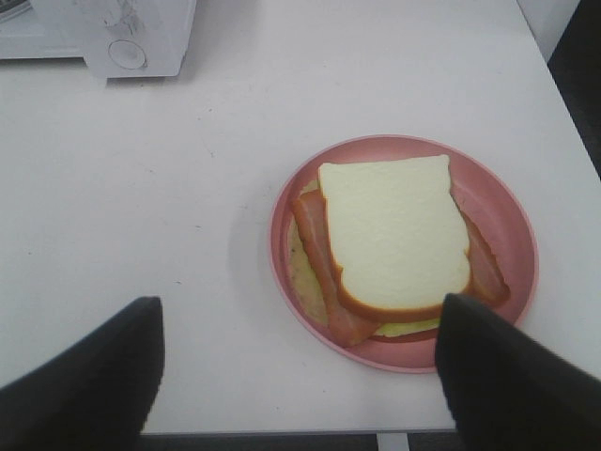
Question: Out of the sandwich at (394, 236) and the spot at pixel (17, 187), which one is the farther away?
Answer: The spot at pixel (17, 187)

Question: Range to the round pink plate at (498, 211)?
Answer: 39.5 cm

Question: Quick one: depth of the spot at pixel (343, 428)?
Answer: 32.1 cm

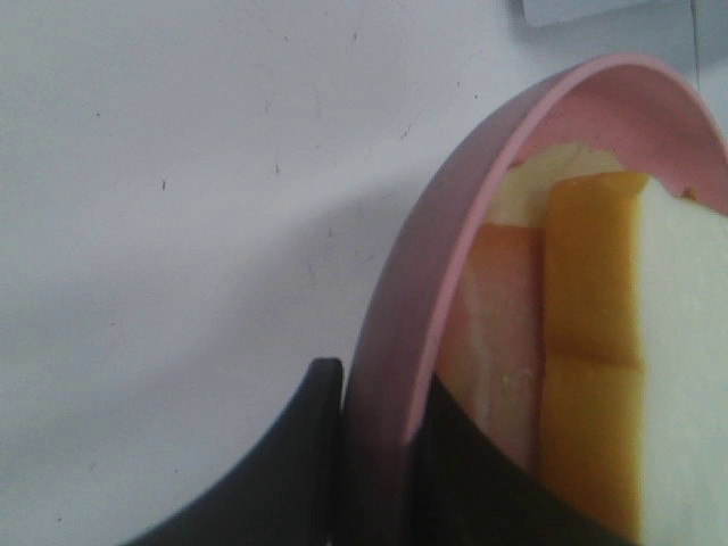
Question: Out of the spot at pixel (429, 338) and the spot at pixel (614, 213), which one is the farther away?
Answer: The spot at pixel (614, 213)

Question: Range to the sandwich at (614, 341)?
Answer: 10.6 cm

Question: Quick one: depth of the spot at pixel (329, 199)?
Answer: 29.4 cm

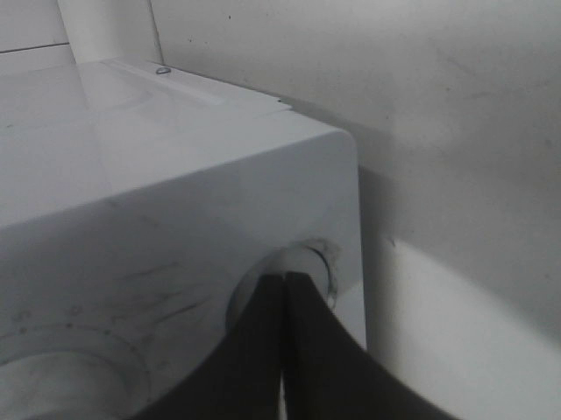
Question: Out of the spot at pixel (233, 59) and the round button at (319, 262), which one is the farther away?
Answer: The spot at pixel (233, 59)

Question: Range to the spot at pixel (499, 73)?
Answer: 9.8 cm

Question: Quick one: depth of the spot at pixel (24, 25)?
Answer: 75.6 cm

